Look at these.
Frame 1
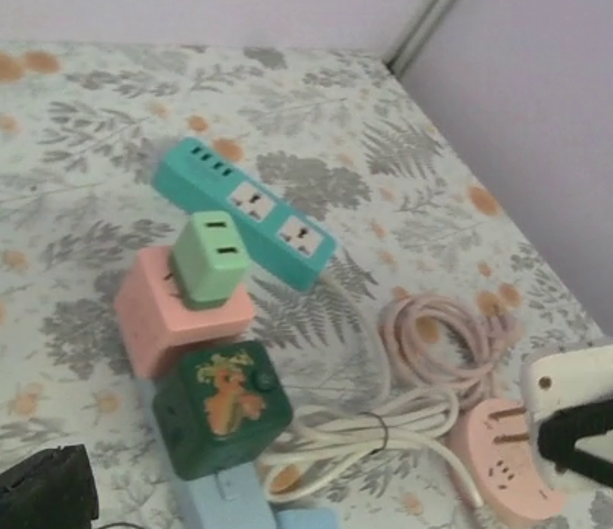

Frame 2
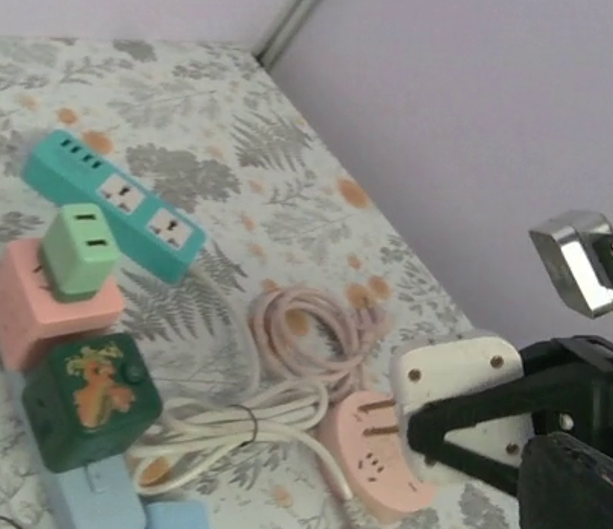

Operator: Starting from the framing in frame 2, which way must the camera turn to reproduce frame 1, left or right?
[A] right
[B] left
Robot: [B]
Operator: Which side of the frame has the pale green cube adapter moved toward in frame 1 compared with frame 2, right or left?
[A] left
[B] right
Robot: [B]
